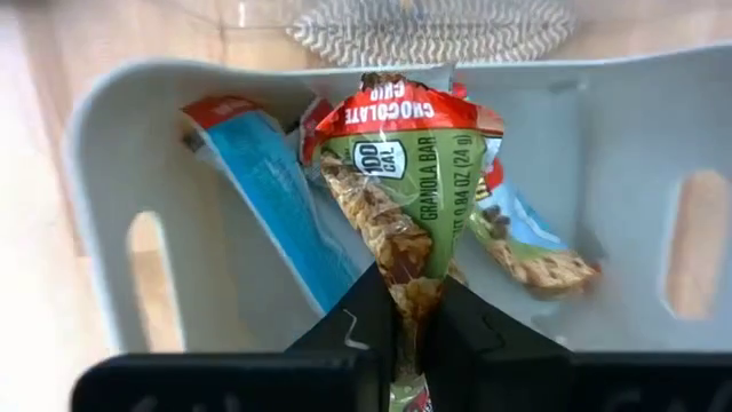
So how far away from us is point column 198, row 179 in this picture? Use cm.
13.6 centimeters, roughly.
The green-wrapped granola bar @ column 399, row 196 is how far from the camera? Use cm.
The camera is 8.1 centimeters from the green-wrapped granola bar @ column 399, row 196.
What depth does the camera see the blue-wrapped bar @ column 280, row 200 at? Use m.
Depth: 0.132 meters.
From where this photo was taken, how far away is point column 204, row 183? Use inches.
It's 5.5 inches away.
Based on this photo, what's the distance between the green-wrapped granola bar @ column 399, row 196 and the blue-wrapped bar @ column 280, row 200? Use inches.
The distance is about 2.5 inches.
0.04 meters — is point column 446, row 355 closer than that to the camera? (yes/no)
No.
